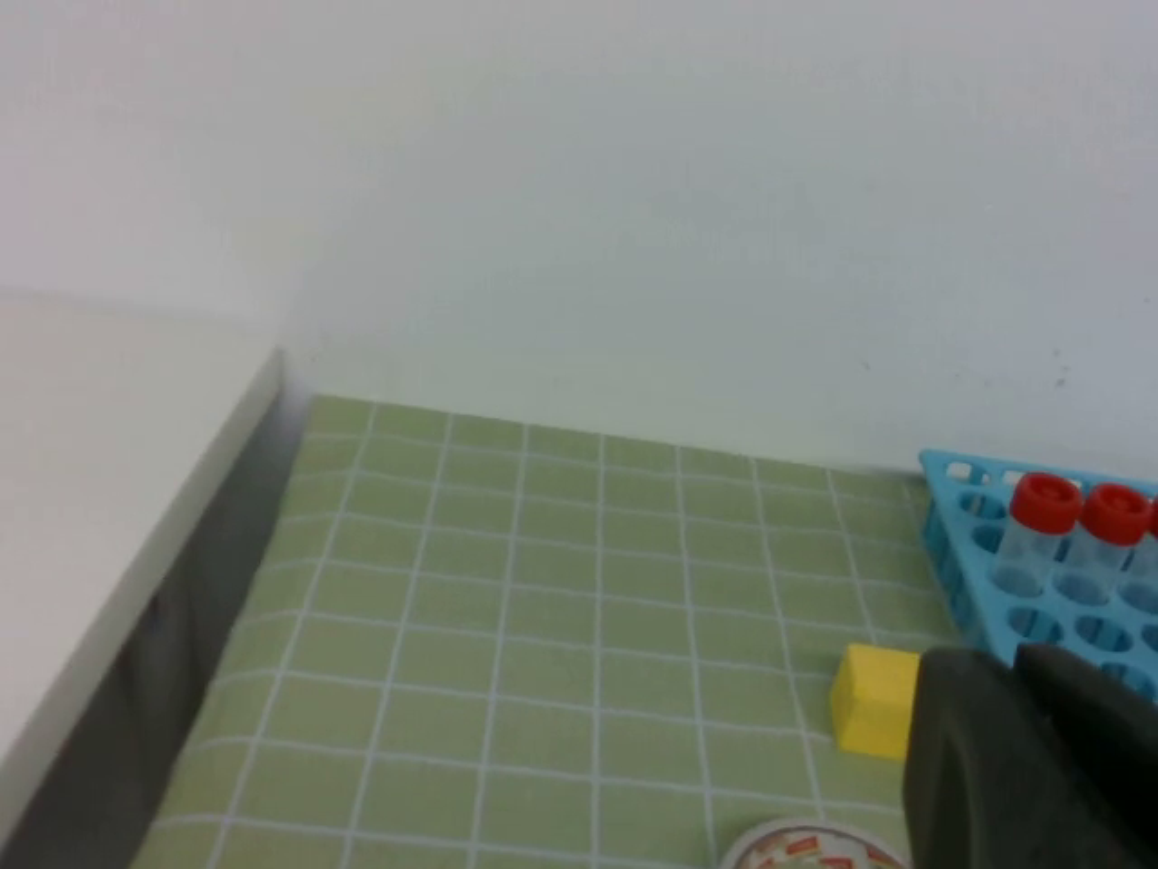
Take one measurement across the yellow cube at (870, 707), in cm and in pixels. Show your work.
Real size ≈ 4.8 cm
Opposite edges: (865, 751), (879, 649)
Size in pixels = sqrt((879 - 865)^2 + (751 - 649)^2) = 103 px
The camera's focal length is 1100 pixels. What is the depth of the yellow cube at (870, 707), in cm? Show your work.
Distance = focal length * real size / size in pixels = 1100 * 4.8 / 103 = 51.3 cm
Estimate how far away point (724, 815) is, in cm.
48.0
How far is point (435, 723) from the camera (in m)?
0.51
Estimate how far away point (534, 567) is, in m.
0.61
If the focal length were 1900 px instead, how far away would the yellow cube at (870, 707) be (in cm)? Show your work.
Distance = focal length * real size / size in pixels = 1900 * 4.8 / 103 = 88.5 cm
